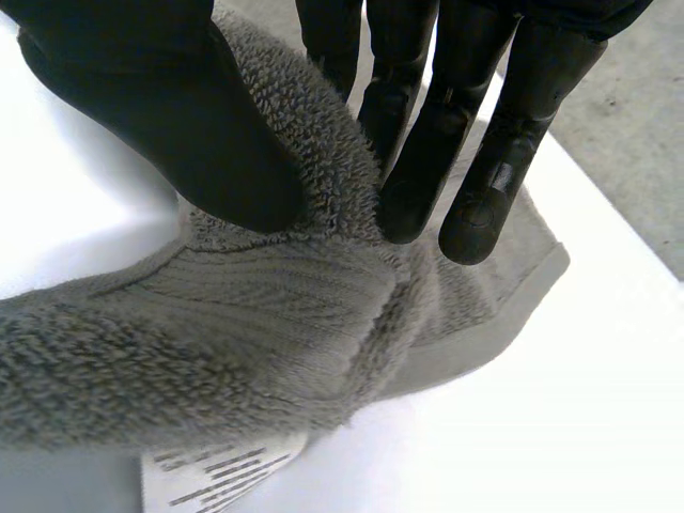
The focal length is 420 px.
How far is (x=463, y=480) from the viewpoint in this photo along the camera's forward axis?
0.283 meters

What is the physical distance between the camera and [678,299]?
1.717ft

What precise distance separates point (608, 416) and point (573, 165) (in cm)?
34.2

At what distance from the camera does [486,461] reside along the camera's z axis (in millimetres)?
298

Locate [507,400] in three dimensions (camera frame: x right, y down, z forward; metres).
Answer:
(0.134, 0.117, 0.331)

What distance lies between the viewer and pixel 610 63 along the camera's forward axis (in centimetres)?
53.8

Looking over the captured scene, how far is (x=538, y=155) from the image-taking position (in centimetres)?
53.7

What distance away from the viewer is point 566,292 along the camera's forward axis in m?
0.429

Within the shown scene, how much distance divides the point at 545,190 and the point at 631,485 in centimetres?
31.3

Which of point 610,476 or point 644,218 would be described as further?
point 644,218

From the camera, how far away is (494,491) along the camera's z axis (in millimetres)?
289

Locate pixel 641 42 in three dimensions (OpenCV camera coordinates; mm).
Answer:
(373, -259, 513)

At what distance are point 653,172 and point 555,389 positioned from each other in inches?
14.23

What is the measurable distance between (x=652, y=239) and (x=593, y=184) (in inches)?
4.17

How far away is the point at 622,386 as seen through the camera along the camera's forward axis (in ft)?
1.308

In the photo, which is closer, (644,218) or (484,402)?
(484,402)

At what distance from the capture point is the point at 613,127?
554mm

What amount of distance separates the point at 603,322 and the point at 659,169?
0.811 feet

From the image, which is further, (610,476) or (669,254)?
(669,254)

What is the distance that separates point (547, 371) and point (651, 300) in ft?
0.770

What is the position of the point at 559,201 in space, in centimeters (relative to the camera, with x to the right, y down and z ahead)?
(26.9, -6.3, 50.8)
